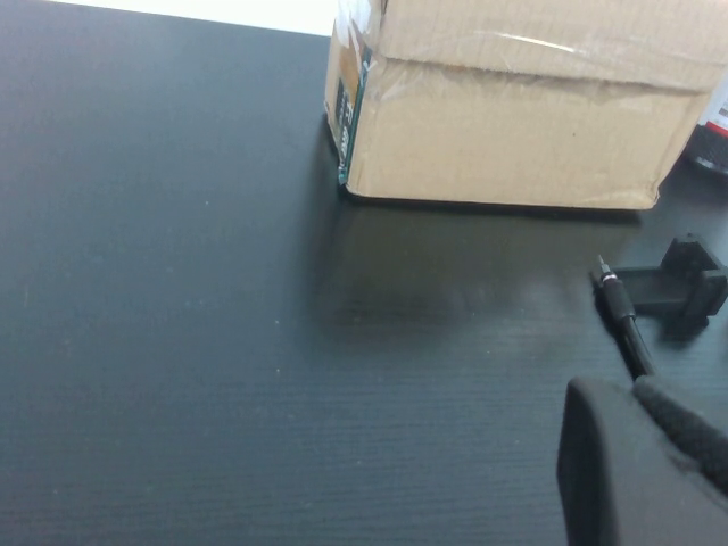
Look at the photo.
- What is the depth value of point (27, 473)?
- about 9.4 in
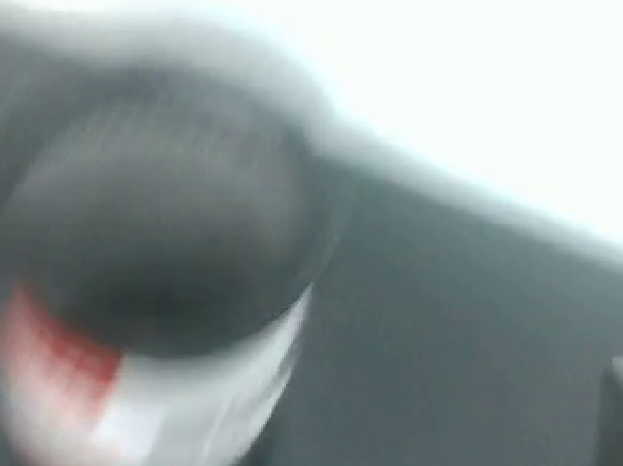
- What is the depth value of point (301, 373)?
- about 21.5 in
